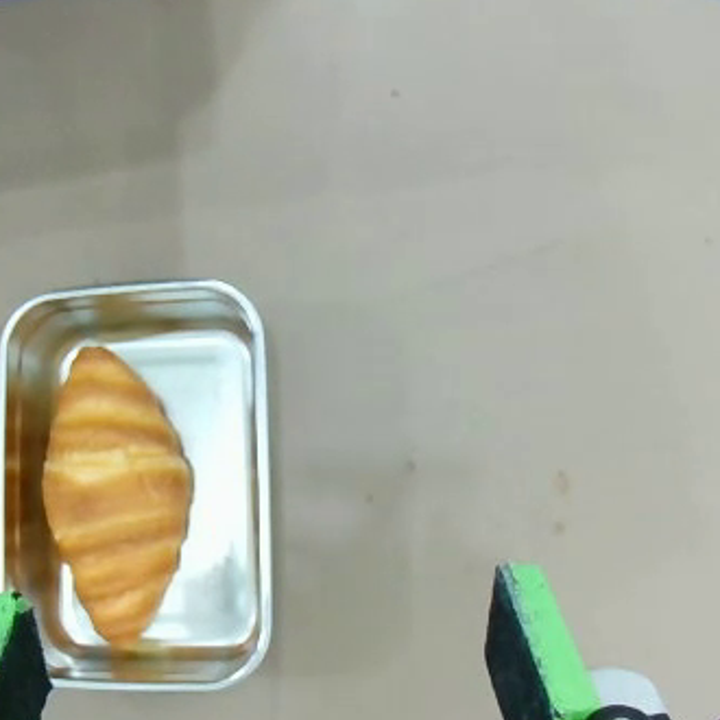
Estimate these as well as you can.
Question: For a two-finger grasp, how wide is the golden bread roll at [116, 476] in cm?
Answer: 6.9 centimeters.

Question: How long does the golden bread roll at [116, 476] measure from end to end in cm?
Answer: 12.6 centimeters.

